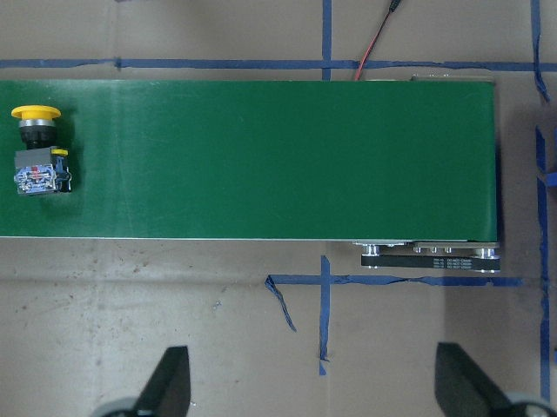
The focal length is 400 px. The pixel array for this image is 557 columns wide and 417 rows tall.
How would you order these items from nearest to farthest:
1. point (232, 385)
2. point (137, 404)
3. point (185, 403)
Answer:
point (137, 404) < point (185, 403) < point (232, 385)

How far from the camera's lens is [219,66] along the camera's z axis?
453 mm

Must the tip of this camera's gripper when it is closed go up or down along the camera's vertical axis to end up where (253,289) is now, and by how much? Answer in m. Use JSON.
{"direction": "down", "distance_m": 0.029}

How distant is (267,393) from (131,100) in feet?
1.085

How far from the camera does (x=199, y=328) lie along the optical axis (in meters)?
0.437

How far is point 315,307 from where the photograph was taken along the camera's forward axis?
1.433 feet

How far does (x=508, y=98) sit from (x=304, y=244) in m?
0.278

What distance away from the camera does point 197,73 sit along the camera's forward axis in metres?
0.453

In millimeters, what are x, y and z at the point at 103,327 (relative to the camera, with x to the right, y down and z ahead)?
(-192, 128, 438)

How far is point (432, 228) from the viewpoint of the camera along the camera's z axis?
1.212 ft

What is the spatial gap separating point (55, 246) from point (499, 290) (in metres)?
0.486

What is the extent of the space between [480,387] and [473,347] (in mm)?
366

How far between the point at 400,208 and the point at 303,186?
9.2 cm

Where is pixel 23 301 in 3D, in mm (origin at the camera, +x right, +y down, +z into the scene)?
(-280, 101, 440)

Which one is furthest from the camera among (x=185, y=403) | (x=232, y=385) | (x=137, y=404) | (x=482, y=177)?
(x=232, y=385)

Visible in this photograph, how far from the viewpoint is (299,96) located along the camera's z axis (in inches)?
14.94

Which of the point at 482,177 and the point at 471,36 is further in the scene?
the point at 471,36

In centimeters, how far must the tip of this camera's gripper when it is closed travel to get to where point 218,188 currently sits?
23.9

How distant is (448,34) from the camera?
450 mm

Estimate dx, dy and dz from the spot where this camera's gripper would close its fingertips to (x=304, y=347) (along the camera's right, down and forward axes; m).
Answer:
(0.014, 0.091, 0.274)

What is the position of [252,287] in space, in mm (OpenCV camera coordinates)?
(-29, 84, 438)

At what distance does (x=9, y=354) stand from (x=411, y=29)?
570 millimetres

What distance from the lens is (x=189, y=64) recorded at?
454 millimetres

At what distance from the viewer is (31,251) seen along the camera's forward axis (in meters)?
0.443

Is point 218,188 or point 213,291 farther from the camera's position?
point 213,291

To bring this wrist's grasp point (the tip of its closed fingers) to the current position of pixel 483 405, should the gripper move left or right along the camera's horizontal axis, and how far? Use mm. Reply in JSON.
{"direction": "right", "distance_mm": 44}
